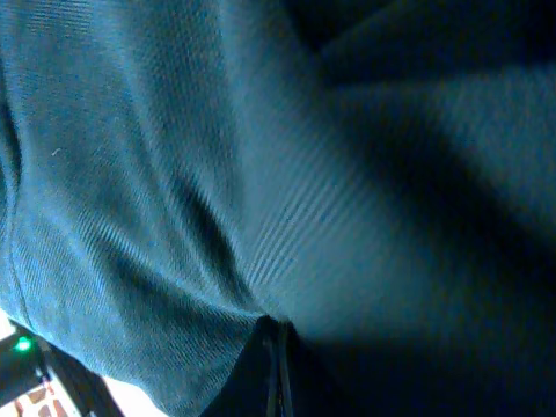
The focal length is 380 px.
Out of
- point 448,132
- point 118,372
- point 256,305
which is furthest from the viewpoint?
point 118,372

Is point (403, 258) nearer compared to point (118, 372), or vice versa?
point (403, 258)

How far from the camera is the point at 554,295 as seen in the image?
0.065m

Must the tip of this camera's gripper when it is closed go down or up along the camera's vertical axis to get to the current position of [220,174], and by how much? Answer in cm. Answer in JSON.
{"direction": "up", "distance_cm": 4.3}

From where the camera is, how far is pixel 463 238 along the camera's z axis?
6.7cm

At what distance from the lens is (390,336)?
0.248 feet

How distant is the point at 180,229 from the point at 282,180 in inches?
1.37

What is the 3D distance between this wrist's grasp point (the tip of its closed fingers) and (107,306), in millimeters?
57

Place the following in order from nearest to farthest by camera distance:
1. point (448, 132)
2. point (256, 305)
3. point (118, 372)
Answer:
point (448, 132)
point (256, 305)
point (118, 372)

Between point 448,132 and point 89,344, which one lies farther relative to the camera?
point 89,344

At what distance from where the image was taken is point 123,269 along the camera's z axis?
114 millimetres

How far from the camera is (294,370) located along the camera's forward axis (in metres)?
0.069

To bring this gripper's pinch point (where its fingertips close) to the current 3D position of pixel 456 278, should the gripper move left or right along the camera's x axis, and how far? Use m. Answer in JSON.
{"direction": "right", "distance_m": 0.033}

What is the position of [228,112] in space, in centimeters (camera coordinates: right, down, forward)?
(-1.2, -2.2, 8.8)

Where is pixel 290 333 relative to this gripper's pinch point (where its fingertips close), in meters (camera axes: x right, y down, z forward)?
(0.003, -0.007, -0.011)

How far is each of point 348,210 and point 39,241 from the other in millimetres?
112

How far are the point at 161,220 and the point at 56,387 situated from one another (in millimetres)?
376

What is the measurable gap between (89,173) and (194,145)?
0.043 meters

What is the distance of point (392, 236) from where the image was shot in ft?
0.231

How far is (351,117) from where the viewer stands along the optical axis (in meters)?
0.071

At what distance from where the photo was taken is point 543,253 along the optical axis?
0.064 m

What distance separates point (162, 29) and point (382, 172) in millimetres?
65

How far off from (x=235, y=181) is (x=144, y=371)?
2.75 inches

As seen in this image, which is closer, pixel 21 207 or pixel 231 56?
pixel 231 56

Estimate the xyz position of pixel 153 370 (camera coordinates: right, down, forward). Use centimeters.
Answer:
(-3.8, 4.9, 11.4)

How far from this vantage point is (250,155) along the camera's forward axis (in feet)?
0.278

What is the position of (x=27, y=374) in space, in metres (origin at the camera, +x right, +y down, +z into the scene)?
(-0.256, 0.170, 0.379)
